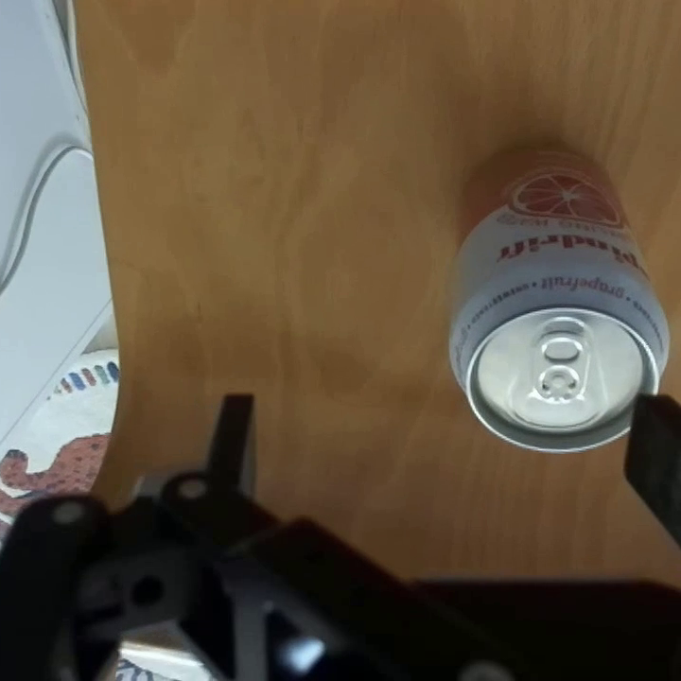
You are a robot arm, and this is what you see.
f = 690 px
| the can width | 65 mm. |
